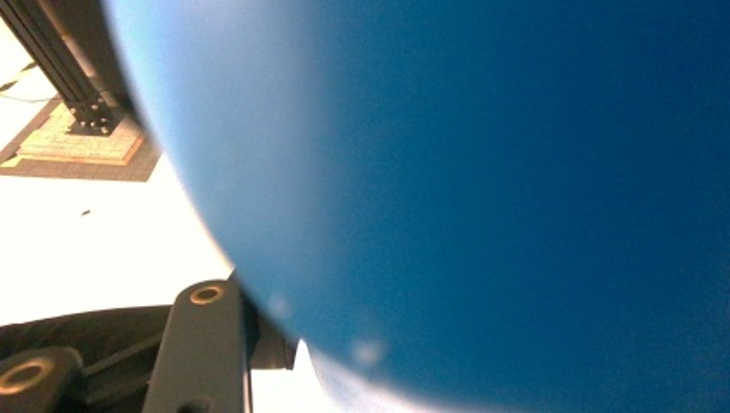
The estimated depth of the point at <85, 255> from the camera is 110.7 centimetres.
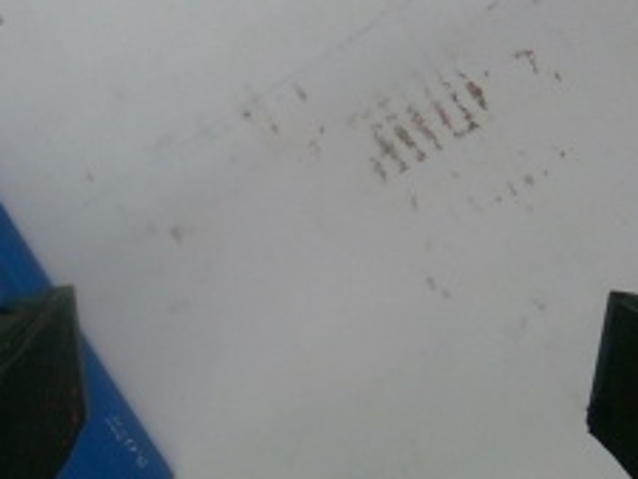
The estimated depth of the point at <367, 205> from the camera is 34.2 centimetres.
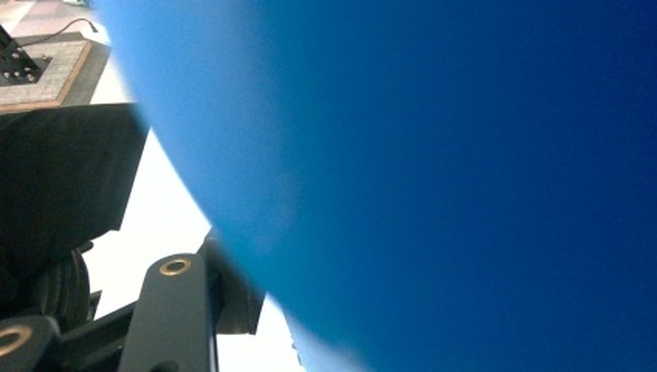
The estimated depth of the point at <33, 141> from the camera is 37.0 centimetres.
